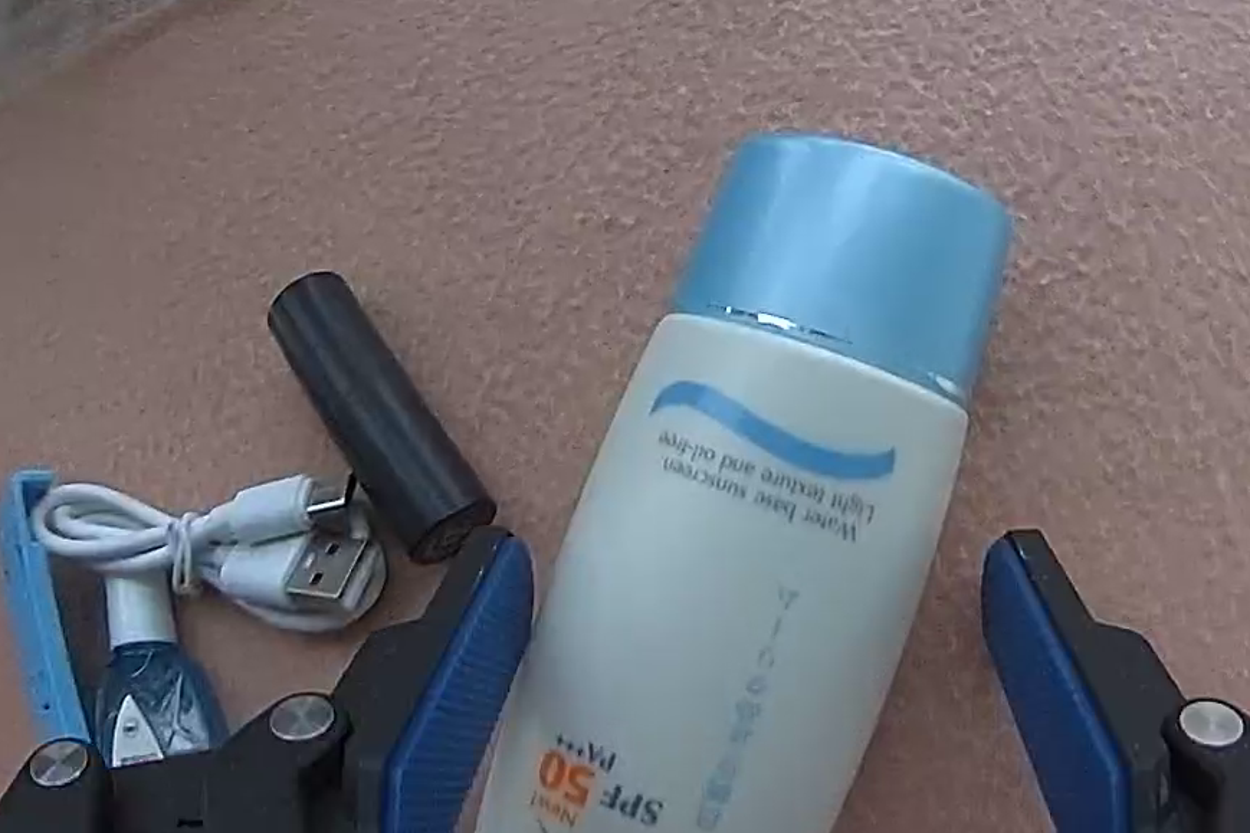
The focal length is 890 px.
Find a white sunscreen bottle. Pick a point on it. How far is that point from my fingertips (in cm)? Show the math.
Where the fingertips would meet: pixel (761, 561), depth ≈ 12.9 cm
White sunscreen bottle: pixel (753, 534), depth ≈ 10.4 cm
Forward = object depth − fingertip depth = 10.4 − 12.9 = -2.5 cm
Right of the fingertips ≈ -0.1 cm
Down from the fingertips ≈ -1.1 cm
Distance = √(forward² + right² + down²) = √((-2.5)² + (-0.1)² + (-1.1)²) = 2.7 cm
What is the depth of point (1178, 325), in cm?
13.4
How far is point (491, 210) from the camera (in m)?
0.154
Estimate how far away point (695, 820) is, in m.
0.096
